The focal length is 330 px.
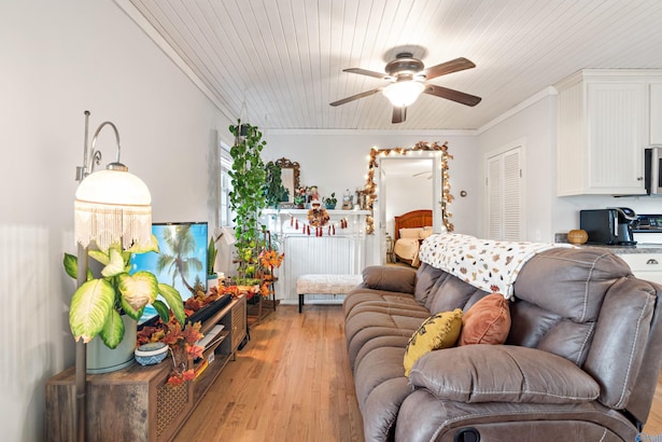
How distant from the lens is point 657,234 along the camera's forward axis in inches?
130

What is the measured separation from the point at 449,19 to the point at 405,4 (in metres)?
0.37

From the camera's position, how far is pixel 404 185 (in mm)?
9296

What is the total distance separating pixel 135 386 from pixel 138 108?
1.66 metres

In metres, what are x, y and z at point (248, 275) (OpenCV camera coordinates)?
(-0.98, 0.64, 3.93)

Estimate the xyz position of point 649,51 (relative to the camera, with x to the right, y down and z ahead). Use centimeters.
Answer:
(257, -137, 262)

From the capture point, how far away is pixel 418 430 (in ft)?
3.60

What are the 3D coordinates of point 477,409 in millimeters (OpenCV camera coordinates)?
(490, 628, 1102)

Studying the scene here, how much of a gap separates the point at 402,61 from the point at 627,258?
2.43m

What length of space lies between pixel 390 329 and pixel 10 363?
1788mm

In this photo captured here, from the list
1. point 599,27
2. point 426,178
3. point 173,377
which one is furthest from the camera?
point 426,178

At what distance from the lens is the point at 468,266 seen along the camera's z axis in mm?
2088

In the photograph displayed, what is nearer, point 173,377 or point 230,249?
point 173,377

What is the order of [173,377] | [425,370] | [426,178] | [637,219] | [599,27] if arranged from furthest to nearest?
[426,178] > [637,219] > [599,27] > [173,377] > [425,370]

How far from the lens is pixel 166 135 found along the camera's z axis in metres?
2.54

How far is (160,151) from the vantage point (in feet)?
8.01

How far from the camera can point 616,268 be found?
1.27 metres

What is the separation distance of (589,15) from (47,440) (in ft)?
12.3

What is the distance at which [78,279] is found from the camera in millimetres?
1351

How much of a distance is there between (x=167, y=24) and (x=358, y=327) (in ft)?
7.92

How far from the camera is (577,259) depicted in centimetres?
135

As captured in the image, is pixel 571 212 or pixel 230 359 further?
pixel 571 212

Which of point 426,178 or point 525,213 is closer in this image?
point 525,213
